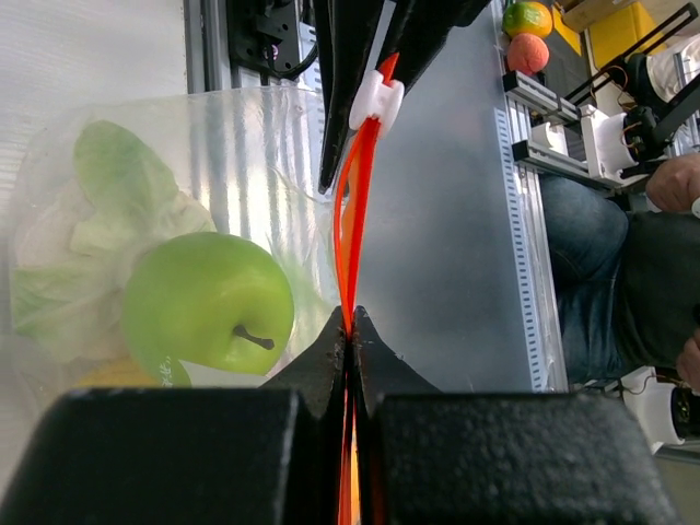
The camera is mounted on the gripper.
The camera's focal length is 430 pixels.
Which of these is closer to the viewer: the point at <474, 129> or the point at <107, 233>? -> The point at <107, 233>
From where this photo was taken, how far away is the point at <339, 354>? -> About 102 mm
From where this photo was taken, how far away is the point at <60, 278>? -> About 245 mm
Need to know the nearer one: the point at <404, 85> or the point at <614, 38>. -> The point at <404, 85>
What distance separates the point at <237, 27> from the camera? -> About 376 mm
